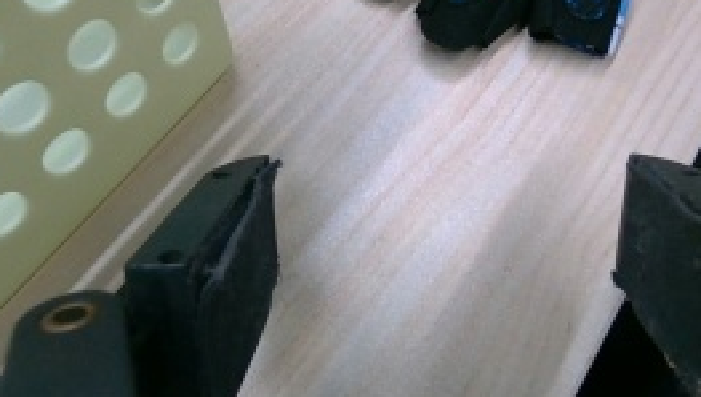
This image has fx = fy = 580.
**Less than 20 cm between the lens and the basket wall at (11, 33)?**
Yes

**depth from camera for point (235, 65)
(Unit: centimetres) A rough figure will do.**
14 cm

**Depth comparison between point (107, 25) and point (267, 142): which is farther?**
Point (267, 142)

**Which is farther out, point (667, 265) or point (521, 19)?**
Point (521, 19)

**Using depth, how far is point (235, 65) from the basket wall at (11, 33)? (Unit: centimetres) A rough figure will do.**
6 cm

